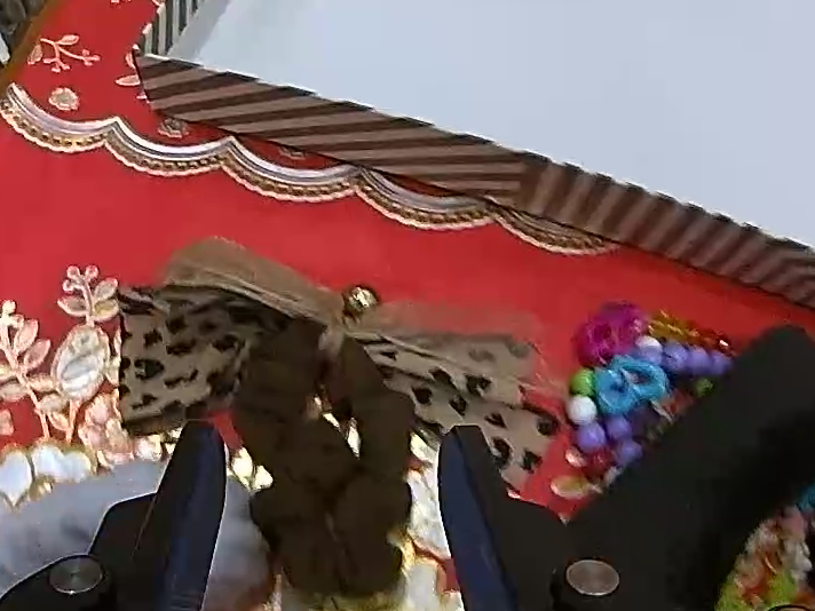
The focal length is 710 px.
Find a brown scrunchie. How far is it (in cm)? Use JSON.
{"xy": [333, 509], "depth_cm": 17.9}
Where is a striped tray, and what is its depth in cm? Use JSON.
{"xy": [346, 132], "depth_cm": 24.3}
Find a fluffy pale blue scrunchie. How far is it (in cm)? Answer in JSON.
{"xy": [53, 524], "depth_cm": 16.9}
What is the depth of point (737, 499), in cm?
16.9
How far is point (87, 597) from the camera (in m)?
0.075
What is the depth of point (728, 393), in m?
0.182
